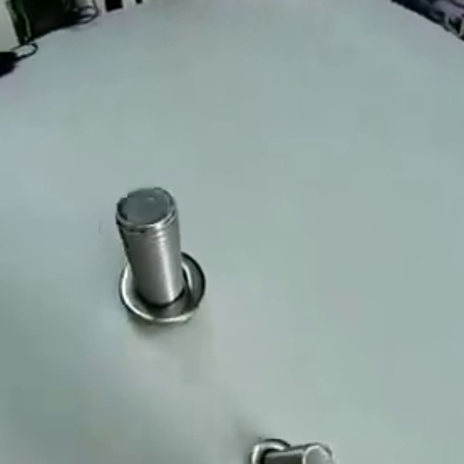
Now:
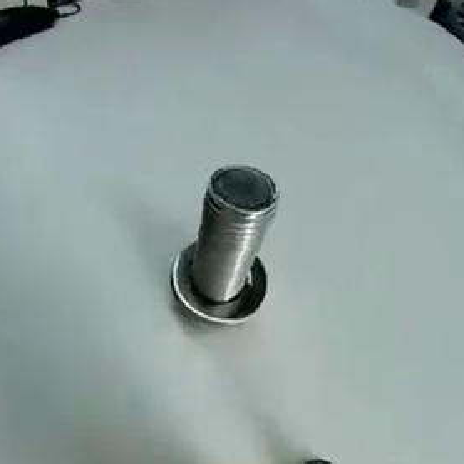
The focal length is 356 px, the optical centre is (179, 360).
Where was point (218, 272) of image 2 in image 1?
[151, 279]
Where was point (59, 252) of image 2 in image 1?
[30, 278]
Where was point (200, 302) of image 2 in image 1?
[146, 306]
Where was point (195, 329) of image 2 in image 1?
[147, 330]
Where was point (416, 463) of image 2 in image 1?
[383, 436]
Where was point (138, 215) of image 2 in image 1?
[95, 236]
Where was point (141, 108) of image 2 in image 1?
[95, 135]
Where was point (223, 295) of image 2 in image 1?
[165, 298]
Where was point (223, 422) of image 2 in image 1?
[180, 412]
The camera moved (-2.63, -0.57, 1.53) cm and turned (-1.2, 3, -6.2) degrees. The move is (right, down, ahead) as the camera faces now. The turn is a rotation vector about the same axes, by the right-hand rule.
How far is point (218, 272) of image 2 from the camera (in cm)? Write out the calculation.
Same point in image 1: (151, 279)
Lens distortion: small
Without the rotation = (151, 279) rotated by (1.2, -3, 6.2) degrees = (141, 267)
Disparity in x = 141 − 218 = -77 px
Pixels from centre = 141 − 179 = -38 px
Depth = (focal length × move right − pixels from centre × move ahead) ÷ disparity = (356 × (-2.63) − (-38) × 1.53) ÷ (-77) = (-936.28 − (-58.14)) ÷ (-77) = -878.14 ÷ (-77) = 11.4 cm
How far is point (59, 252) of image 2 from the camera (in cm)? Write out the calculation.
Same point in image 1: (30, 278)
Lens distortion: too large to triangulate
Estimated depth ≈ 15.0 cm
